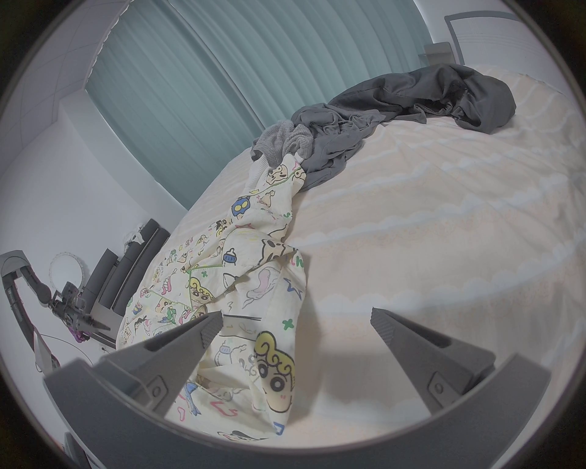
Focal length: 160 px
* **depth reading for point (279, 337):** 9 cm
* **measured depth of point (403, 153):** 19 cm
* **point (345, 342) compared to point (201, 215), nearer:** Point (345, 342)
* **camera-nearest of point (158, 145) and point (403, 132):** Point (403, 132)
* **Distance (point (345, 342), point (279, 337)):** 5 cm
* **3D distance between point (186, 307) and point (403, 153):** 42 cm
